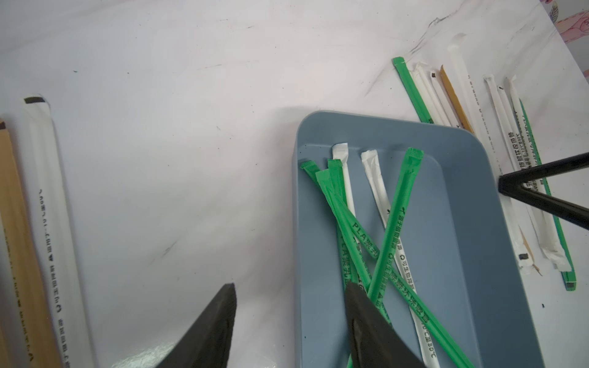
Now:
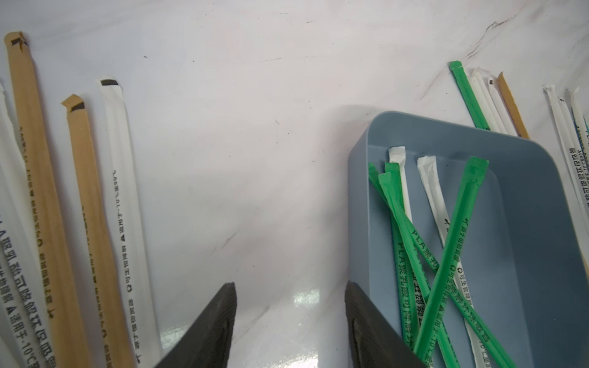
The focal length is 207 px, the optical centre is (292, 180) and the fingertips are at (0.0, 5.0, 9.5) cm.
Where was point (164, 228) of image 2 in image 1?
[98, 243]
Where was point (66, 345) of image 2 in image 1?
out of view
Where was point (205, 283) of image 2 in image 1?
[145, 296]
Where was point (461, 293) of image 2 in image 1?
[403, 279]
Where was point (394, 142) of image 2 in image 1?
[335, 139]
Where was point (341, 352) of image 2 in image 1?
[289, 349]
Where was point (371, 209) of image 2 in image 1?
[313, 206]
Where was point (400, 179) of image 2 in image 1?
[342, 175]
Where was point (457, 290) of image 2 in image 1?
[398, 276]
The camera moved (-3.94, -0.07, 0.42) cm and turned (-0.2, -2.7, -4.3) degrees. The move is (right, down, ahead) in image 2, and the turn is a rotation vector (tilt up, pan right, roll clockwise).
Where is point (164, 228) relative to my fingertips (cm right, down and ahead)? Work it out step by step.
Match in image 1: (98, 243)
Lens distortion: small
With the camera's turn undone = (98, 243) rotated by (0.2, 2.7, 4.3) degrees = (112, 226)
Parallax in x = 112 - 164 = -52 px
Pixels from centre = 112 - 292 = -180 px
Depth = (focal length * move right - pixels from centre * move ahead) / parallax = (207 * (-3.94) - (-180) * 0.42) / (-52) = (-815.58 - (-75.6)) / (-52) = -739.98 / (-52) = 14.2 cm
Right of the camera ≈ -8.8 cm
Down from the camera ≈ 3.1 cm
Offset = (right, down, depth) - fingertips = (-8.8, 3.1, 14.2) - (0.0, 5.0, 9.5) = (-8.8, -1.9, 4.7) cm
Would closing now pinch that exact spot? no
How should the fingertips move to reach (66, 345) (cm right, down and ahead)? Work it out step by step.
Match in image 1: out of view, so can't triangulate
Depth ≈ 11.0 cm
Right of the camera ≈ -12.1 cm
Down from the camera ≈ 8.3 cm
Offset = (right, down, depth) - fingertips = (-12.1, 8.3, 11.0) - (0.0, 5.0, 9.5) = (-12.1, 3.3, 1.5) cm
Would closing now pinch that exact spot? no
